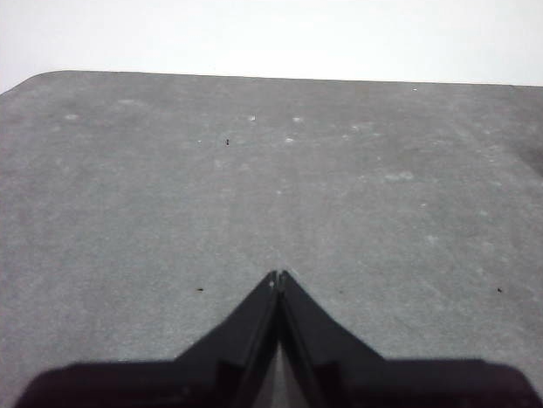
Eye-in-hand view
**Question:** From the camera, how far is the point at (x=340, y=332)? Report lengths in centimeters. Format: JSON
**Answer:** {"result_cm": 9.0}

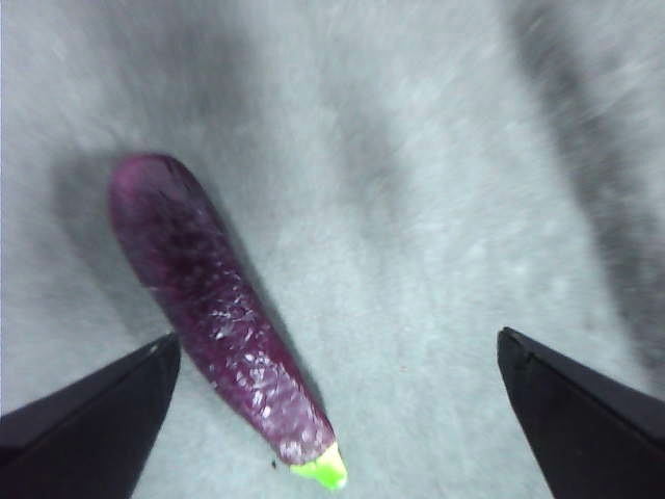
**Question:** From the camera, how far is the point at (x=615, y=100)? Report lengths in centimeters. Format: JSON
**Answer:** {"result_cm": 29.5}

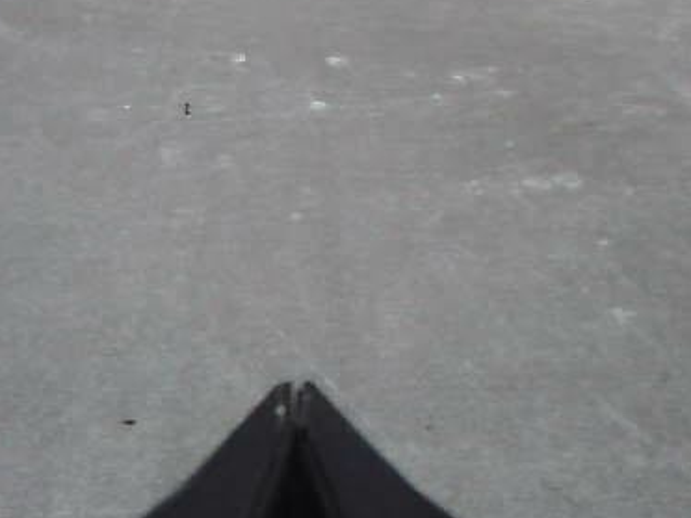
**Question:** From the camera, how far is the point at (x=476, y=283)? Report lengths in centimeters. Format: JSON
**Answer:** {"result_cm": 35.3}

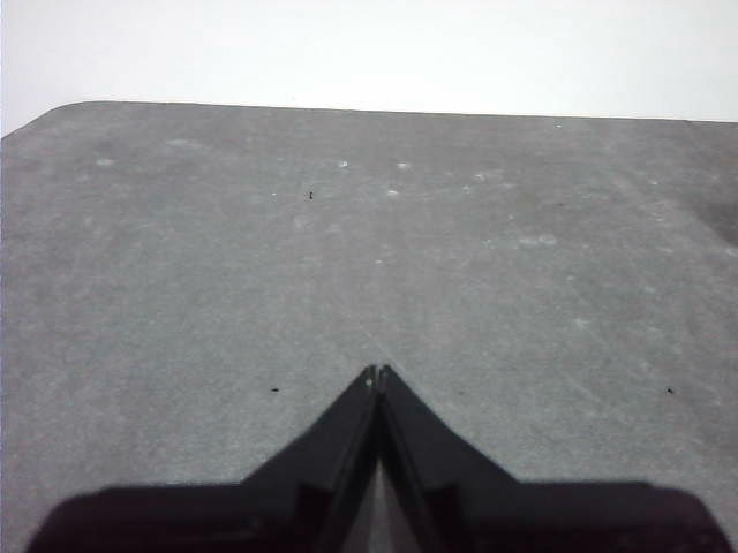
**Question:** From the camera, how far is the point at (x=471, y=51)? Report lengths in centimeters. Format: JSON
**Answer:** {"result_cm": 66.0}

